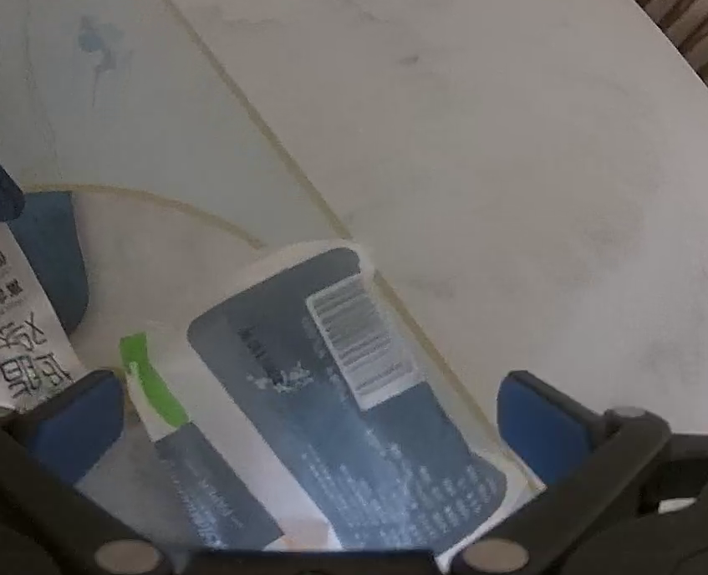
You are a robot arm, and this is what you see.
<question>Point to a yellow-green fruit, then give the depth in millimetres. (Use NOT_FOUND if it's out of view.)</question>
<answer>NOT_FOUND</answer>
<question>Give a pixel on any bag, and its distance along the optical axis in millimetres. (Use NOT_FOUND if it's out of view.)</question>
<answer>(328, 398), 162 millimeters</answer>
